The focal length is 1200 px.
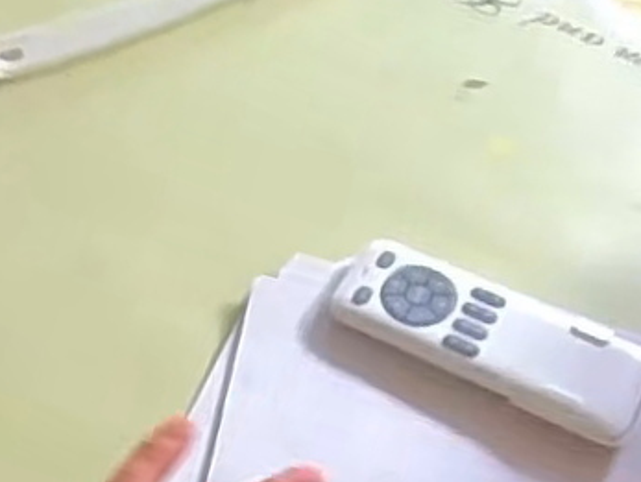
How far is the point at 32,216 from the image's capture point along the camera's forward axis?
0.508 meters

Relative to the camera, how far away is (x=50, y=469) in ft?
1.552

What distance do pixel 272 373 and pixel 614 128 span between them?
222 mm

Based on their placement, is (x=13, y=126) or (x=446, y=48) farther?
(x=446, y=48)

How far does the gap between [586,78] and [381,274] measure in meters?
0.183

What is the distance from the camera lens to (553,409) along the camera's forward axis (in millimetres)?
462

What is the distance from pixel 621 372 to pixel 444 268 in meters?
0.081

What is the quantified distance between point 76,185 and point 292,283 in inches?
4.07

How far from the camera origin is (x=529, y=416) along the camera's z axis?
18.42 inches

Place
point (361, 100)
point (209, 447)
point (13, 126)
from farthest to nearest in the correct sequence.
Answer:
point (361, 100)
point (13, 126)
point (209, 447)

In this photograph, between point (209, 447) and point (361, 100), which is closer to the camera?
point (209, 447)

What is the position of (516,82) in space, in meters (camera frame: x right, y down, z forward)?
(0.098, -0.079, 0.601)

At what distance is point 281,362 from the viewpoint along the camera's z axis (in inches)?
18.89

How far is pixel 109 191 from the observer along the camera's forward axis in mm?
519

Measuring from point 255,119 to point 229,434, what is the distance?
165mm

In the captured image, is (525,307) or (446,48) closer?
(525,307)

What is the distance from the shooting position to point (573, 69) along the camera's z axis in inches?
24.10

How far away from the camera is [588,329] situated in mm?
484

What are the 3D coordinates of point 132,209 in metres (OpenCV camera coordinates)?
(-0.081, -0.014, 0.518)

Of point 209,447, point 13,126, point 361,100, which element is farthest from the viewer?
point 361,100

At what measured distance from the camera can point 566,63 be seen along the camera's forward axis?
0.615 meters

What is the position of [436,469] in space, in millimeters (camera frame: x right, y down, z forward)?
(44, 87, 460)

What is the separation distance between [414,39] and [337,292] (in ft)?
0.598
